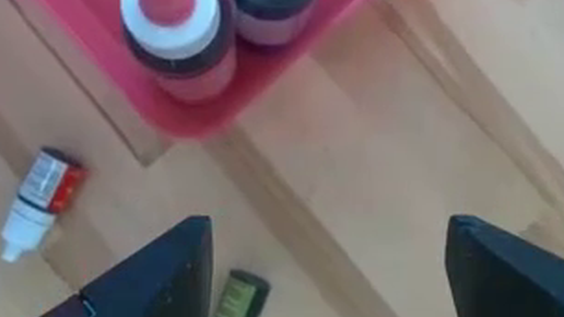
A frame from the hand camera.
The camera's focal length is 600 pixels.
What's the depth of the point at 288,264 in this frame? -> about 26.3 centimetres
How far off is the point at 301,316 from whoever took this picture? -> about 26.3 centimetres
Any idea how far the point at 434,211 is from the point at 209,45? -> about 13.9 centimetres
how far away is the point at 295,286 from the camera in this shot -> about 26.3 centimetres
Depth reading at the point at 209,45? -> about 17.8 centimetres
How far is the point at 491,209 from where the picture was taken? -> about 27.0 centimetres
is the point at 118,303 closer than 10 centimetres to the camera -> yes
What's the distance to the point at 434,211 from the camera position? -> about 26.9 centimetres
